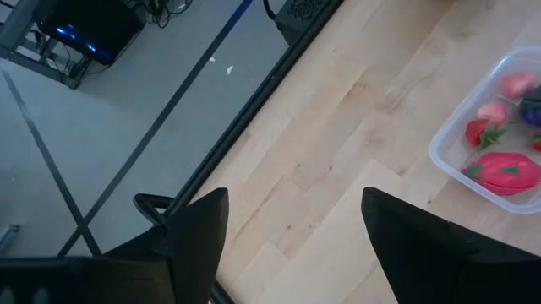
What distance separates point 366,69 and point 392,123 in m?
0.10

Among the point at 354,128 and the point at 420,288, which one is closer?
the point at 420,288

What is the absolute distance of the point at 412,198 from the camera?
36.3 centimetres

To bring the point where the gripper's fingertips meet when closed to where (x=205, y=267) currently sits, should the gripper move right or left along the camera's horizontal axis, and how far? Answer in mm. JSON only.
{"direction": "left", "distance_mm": 30}

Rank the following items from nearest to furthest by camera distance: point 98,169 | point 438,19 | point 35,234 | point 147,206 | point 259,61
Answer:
1. point 438,19
2. point 147,206
3. point 259,61
4. point 98,169
5. point 35,234

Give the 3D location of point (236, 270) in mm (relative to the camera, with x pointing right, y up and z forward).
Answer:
(-59, -187, 439)

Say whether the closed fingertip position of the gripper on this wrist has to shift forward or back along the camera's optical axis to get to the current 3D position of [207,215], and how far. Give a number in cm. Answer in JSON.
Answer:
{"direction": "back", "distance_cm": 2.8}

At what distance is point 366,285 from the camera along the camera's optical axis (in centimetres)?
36.1

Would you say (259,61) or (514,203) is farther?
(259,61)

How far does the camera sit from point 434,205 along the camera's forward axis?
0.35m

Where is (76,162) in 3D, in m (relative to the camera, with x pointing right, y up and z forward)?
(-1.497, -0.063, 2.065)

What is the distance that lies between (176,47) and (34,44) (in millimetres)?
1288

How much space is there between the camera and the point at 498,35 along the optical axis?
14.48 inches

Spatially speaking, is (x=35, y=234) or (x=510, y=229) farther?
(x=35, y=234)

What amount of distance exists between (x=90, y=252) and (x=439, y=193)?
82.90 inches

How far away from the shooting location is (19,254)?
2.09 meters

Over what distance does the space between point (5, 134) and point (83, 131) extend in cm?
119.5

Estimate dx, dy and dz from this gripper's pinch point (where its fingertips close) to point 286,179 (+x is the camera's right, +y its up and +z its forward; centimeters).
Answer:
(1.2, -2.1, 33.1)

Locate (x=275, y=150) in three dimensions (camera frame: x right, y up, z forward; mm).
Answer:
(5, 6, 459)

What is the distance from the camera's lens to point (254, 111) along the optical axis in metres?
0.49

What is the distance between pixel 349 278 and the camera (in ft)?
1.22

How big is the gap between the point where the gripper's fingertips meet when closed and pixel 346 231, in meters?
0.31

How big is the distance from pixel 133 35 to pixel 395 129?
2.37 meters

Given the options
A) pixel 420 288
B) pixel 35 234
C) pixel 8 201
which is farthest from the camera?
pixel 8 201

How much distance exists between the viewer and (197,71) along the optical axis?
1.77m

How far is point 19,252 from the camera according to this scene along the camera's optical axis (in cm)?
209.8

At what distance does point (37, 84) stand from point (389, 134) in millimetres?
3320
